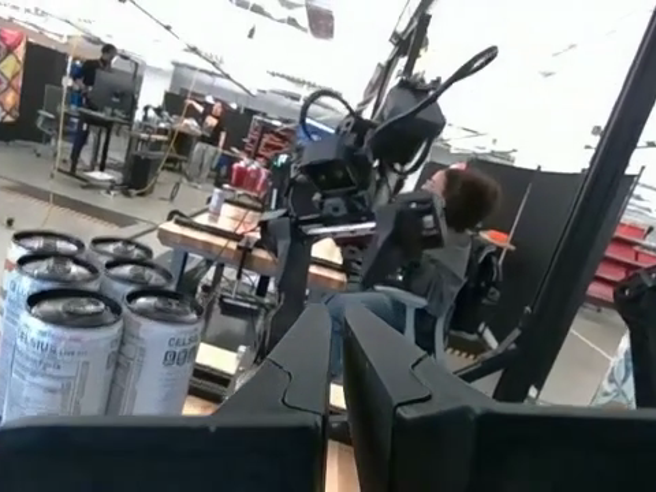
how much farther point (x=576, y=397) is than point (x=377, y=189) - 3.27 m
deeper object, point (x=84, y=105) vs point (x=110, y=291) - Point (x=84, y=105)
point (x=86, y=201) depth (from camera) - 4.76 m
